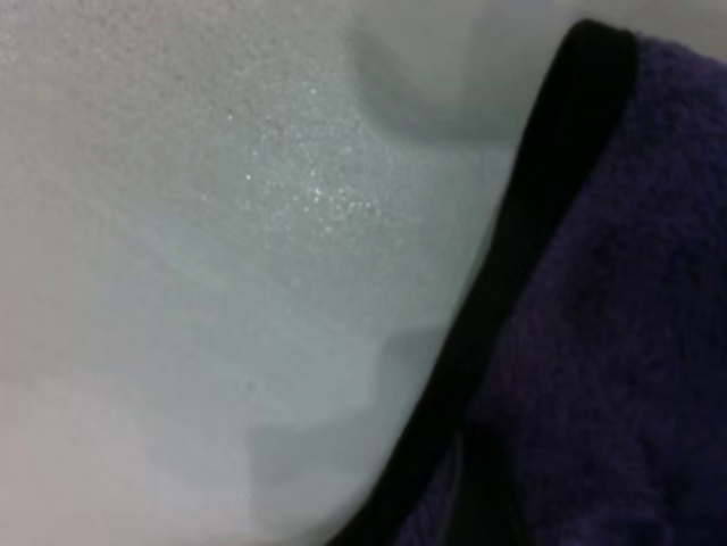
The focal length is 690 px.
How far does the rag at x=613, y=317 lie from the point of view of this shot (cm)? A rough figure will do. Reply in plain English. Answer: The picture puts the rag at x=613, y=317 at a depth of 12 centimetres.
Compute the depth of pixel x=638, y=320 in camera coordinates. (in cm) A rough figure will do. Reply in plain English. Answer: The estimated depth of pixel x=638, y=320 from the camera is 12 centimetres.
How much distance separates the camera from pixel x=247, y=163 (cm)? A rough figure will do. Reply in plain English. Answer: Seen from the camera, pixel x=247, y=163 lies at a depth of 12 centimetres.
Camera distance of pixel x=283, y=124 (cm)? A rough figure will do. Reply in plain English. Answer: The range from the camera to pixel x=283, y=124 is 12 centimetres.
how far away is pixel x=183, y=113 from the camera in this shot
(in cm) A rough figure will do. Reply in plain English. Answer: The camera sees pixel x=183, y=113 at a depth of 12 centimetres.
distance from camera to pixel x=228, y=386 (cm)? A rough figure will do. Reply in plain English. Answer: From where the picture was taken, pixel x=228, y=386 is about 13 centimetres away.
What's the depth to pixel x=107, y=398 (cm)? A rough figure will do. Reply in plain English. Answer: In this image, the depth of pixel x=107, y=398 is roughly 13 centimetres.
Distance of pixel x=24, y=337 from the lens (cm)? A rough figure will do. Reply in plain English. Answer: The estimated depth of pixel x=24, y=337 from the camera is 13 centimetres.
